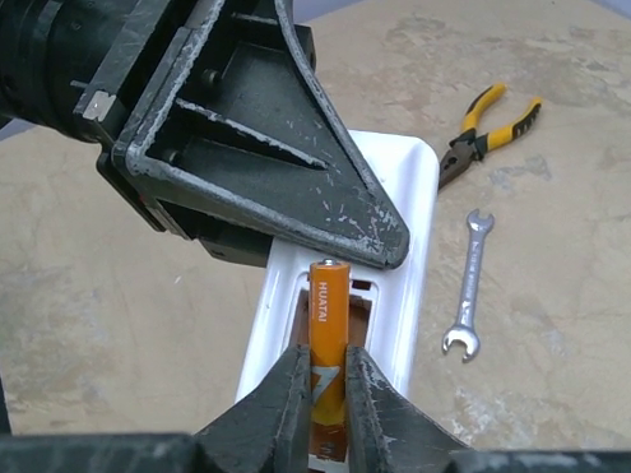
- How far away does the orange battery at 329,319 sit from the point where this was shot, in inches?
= 5.5
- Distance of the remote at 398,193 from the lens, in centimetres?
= 17.4
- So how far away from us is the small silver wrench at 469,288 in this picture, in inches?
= 15.7
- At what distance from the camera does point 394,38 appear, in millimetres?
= 635
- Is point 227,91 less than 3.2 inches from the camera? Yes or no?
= no
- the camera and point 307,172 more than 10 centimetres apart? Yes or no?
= yes
